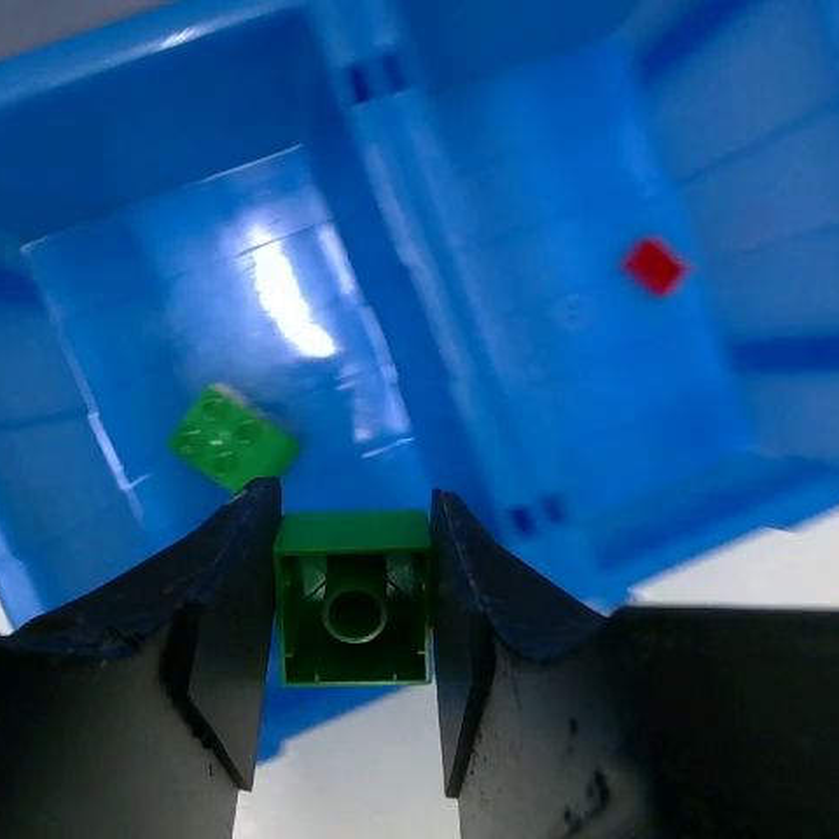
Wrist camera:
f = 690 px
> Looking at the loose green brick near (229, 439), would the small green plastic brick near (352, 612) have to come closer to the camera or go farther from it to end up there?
farther
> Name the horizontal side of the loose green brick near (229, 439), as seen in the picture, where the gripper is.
right
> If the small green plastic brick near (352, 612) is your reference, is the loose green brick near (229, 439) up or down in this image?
up
